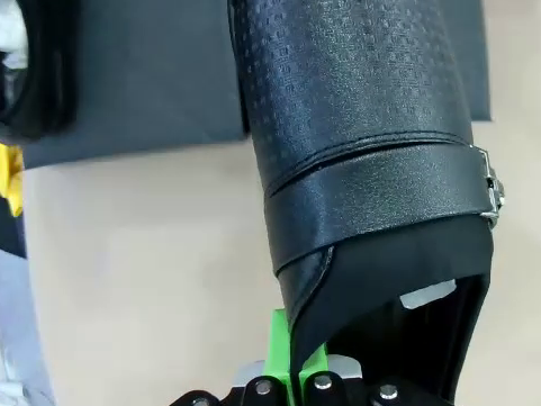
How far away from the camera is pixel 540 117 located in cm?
38.8

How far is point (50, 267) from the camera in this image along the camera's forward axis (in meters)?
0.402

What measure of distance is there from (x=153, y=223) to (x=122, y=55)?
168 mm

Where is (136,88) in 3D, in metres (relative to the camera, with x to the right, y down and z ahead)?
(-0.114, -0.098, 0.326)

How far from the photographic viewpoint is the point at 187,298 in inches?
15.70

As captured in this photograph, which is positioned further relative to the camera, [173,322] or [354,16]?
[173,322]

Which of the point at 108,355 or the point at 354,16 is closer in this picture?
the point at 354,16

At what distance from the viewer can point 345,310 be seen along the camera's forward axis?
10.5 centimetres

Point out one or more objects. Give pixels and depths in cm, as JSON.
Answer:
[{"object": "parked shoe", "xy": [18, 46], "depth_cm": 26.6}]

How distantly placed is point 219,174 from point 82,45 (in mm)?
181

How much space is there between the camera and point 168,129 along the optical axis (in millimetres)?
335

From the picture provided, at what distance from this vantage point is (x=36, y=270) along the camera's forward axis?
0.402 metres

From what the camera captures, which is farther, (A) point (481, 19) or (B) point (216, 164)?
(B) point (216, 164)

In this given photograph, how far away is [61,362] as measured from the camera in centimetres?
40.2

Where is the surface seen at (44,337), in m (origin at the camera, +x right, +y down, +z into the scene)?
(-0.263, 0.151, 0.402)

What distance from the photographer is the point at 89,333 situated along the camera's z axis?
40.2 centimetres

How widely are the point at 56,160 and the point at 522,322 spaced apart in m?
0.515

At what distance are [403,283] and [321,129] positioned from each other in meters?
0.047
